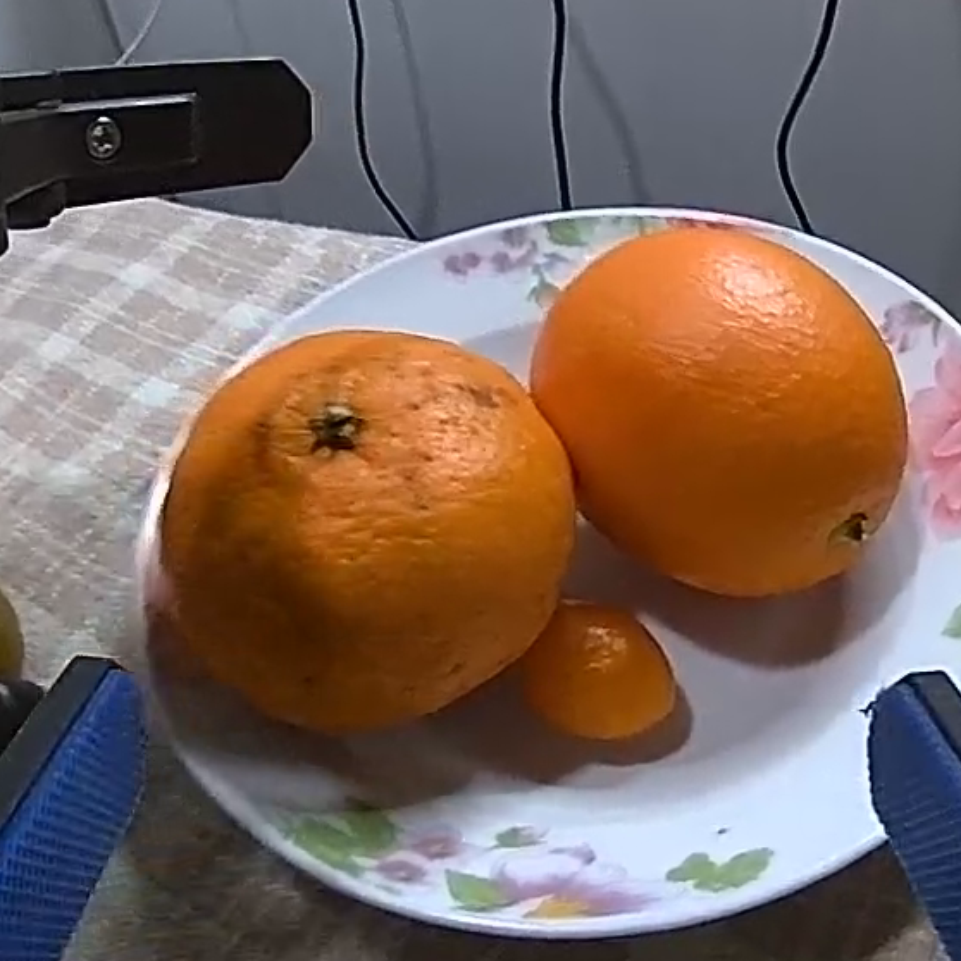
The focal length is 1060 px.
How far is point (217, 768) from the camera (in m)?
0.16
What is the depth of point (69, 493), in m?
0.27
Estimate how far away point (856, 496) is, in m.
0.17
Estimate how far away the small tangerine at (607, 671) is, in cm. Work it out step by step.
Physical size ≈ 2.5 cm
Edges: (549, 730), (649, 630)
Size in the image = √((649 - 549)² + (730 - 630)²) = 141 px
Distance from the camera = focal length × physical size / size in the image = 1060 × 2.5 / 141 = 18.8 cm
